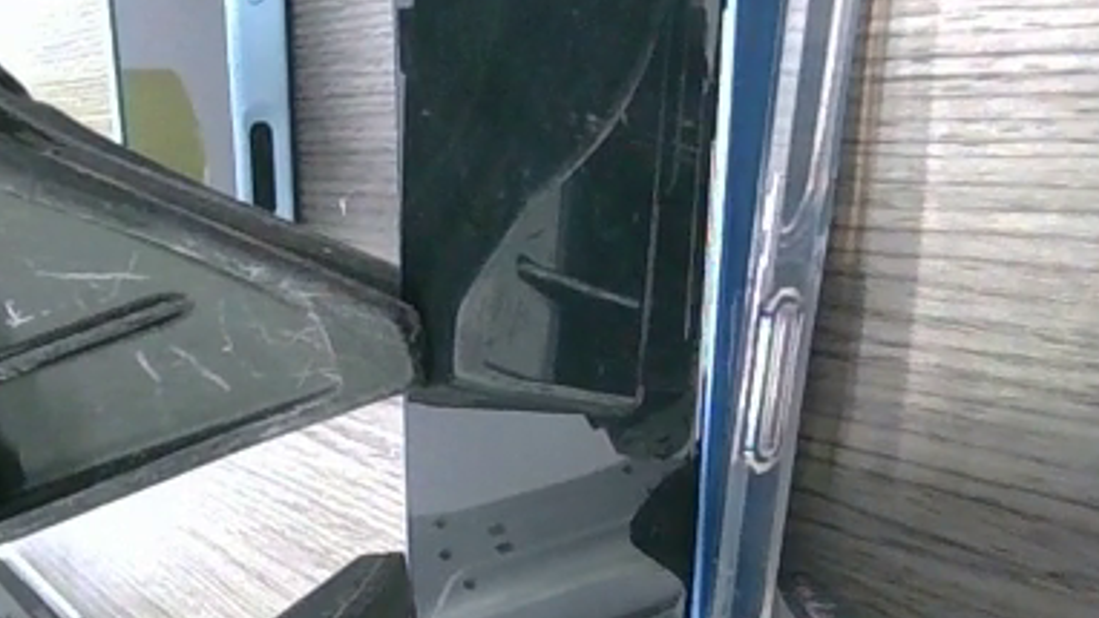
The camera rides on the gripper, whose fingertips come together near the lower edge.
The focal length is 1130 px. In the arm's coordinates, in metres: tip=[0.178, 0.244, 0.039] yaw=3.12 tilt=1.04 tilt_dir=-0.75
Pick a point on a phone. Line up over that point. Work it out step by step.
Phone: at (631, 18)
Going straight down, the gripper lands at: (578, 600)
Gap right in the picture ~ 0.008 m
Gap up in the picture ~ 0.071 m
Picture right, in the arm's axes = (cos(yaw), sin(yaw)) = (cos(3.12), sin(3.12)) = (-1.000, 0.022)
Picture up, in the arm's axes = (-sin(yaw), cos(yaw)) = (-0.022, -1.000)
Move = gap right * picture right + gap up * picture up = 0.008 * (-1.000, 0.022) + 0.071 * (-0.022, -1.000) = (-0.010, -0.071) m
Target = tip + move = (0.178, 0.244) + (-0.010, -0.071) = (0.168, 0.173) m
Distance to move = sqrt((-0.010)**2 + (-0.071)**2) = 0.072 m
Lined up before moving (within 0.02 m)? 0.072 >= 0.02, so no
